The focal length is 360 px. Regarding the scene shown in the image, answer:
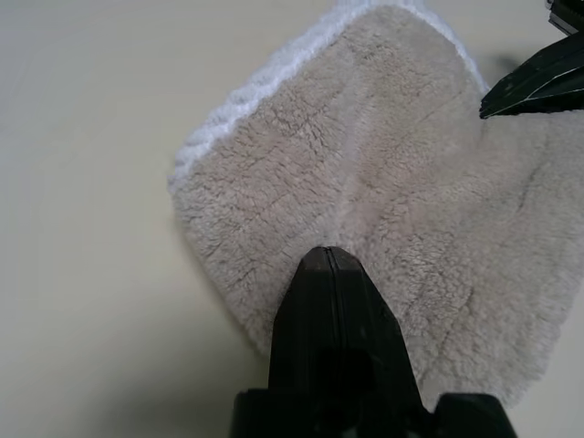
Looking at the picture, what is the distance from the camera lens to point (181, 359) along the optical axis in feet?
0.414

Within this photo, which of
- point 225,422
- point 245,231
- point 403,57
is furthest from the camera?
point 403,57

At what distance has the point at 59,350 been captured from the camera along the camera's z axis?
0.129 metres

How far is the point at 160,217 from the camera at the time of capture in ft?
0.534

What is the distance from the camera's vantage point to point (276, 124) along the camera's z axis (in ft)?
0.559

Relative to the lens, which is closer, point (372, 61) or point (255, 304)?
point (255, 304)

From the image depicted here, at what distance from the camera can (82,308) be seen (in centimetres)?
13.8

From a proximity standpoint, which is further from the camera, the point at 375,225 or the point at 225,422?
the point at 375,225

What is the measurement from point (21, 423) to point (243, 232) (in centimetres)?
9.8

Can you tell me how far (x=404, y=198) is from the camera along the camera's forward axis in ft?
0.590

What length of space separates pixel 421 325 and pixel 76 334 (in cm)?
13.0

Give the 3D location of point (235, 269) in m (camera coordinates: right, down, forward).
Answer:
(-0.024, 0.020, 0.152)

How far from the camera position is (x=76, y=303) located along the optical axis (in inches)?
5.48

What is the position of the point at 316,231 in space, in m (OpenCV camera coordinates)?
(0.011, 0.004, 0.164)

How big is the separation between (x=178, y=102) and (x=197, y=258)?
0.104 metres

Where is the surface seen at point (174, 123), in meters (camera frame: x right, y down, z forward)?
(-0.064, -0.053, 0.196)

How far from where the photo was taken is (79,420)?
0.115 metres

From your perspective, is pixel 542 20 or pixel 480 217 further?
pixel 542 20

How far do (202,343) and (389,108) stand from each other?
6.13 inches

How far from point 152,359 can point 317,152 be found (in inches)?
4.46

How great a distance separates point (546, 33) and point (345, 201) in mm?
215

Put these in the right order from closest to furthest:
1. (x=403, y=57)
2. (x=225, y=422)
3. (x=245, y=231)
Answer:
(x=225, y=422)
(x=245, y=231)
(x=403, y=57)

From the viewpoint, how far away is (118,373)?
0.124 metres
